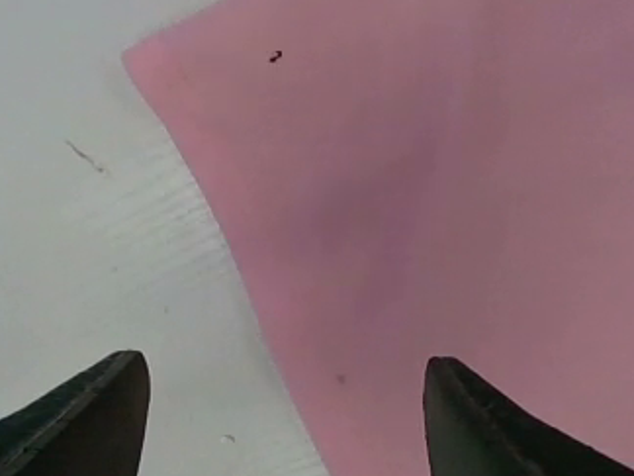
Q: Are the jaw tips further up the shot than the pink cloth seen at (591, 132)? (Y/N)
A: N.
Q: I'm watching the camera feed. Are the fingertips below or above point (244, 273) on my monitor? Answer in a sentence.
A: In the photo, the fingertips are below point (244, 273).
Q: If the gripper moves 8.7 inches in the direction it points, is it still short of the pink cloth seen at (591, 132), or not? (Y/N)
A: N.
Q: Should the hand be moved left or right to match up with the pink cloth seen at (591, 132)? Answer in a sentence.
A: To bring the tool in line with the pink cloth seen at (591, 132), nudge it right.
